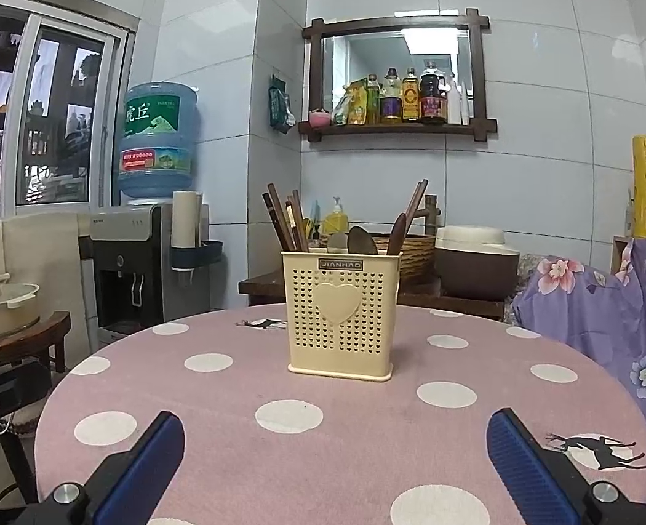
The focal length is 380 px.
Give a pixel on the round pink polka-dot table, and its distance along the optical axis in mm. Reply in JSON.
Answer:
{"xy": [335, 474], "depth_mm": 264}

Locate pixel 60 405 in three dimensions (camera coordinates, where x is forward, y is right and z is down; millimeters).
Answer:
(337, -307, 155)

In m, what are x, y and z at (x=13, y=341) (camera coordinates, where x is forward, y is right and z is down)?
(0.480, -0.536, 0.116)

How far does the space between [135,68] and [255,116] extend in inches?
23.42

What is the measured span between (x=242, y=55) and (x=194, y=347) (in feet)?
3.463

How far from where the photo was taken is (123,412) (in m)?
0.345

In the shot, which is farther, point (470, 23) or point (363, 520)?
point (470, 23)

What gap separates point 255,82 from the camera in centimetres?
118.7

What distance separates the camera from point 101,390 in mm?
391

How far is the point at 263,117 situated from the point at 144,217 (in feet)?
1.780

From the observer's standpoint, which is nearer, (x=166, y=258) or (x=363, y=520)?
(x=363, y=520)

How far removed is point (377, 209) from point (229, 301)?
2.178ft

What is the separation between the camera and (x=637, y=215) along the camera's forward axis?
0.939 metres

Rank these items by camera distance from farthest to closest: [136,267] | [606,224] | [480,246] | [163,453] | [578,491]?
[606,224] > [136,267] > [480,246] > [163,453] > [578,491]

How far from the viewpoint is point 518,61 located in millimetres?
1196

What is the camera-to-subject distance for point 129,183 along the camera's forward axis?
1.096 meters

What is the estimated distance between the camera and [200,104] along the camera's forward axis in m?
1.245

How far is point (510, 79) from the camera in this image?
48.07 inches

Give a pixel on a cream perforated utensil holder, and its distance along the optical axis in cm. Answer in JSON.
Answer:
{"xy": [342, 317], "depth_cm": 44.8}
